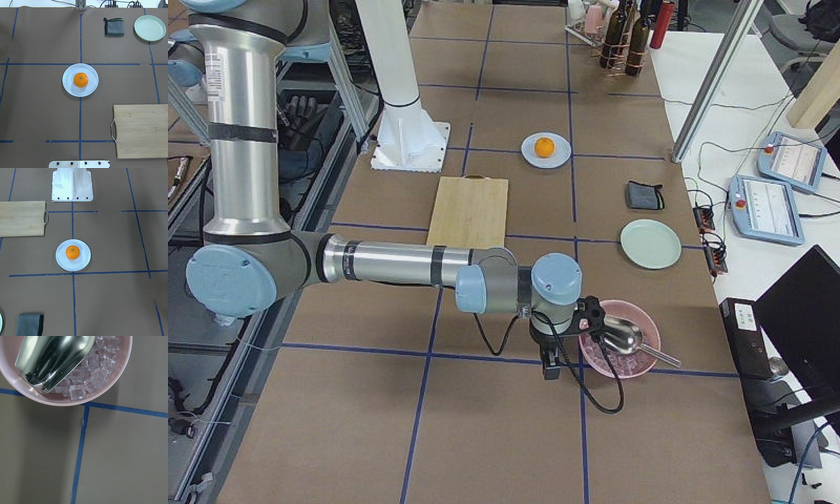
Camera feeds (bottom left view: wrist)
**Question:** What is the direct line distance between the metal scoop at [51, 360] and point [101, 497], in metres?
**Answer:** 0.275 m

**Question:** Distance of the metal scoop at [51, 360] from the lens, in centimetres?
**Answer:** 25.7 cm

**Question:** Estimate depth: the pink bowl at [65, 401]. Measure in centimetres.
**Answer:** 26.1 cm

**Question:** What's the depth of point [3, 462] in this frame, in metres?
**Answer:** 0.337 m

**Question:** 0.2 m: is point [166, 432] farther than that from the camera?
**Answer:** yes

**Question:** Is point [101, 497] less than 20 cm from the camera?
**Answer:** no

